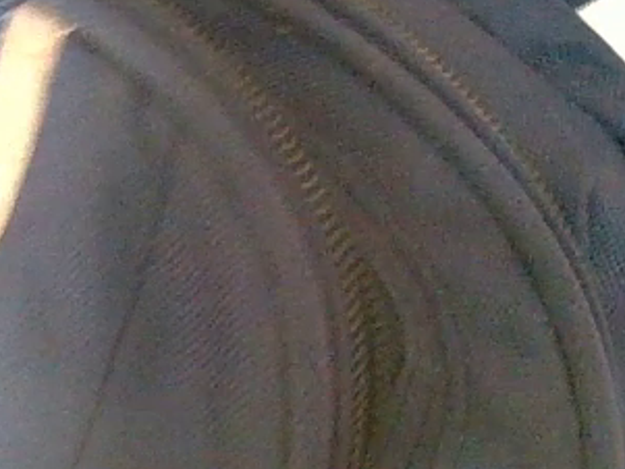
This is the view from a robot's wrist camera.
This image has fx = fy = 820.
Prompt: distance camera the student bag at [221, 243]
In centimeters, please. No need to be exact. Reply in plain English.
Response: In this image, the depth of the student bag at [221, 243] is roughly 12 cm.

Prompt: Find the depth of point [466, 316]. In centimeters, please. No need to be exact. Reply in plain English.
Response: Point [466, 316] is at a depth of 14 cm.

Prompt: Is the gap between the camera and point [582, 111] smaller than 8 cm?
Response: no

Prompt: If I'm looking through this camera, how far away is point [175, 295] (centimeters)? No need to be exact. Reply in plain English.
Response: Point [175, 295] sits 12 cm from the camera.

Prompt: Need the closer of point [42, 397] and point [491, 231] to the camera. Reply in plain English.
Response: For point [42, 397] versus point [491, 231], closer to the camera is point [42, 397].

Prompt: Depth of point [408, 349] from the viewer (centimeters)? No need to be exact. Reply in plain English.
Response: In camera coordinates, point [408, 349] has a depth of 13 cm.

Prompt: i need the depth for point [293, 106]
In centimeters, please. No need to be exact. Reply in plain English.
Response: The photo places point [293, 106] at a depth of 14 cm.

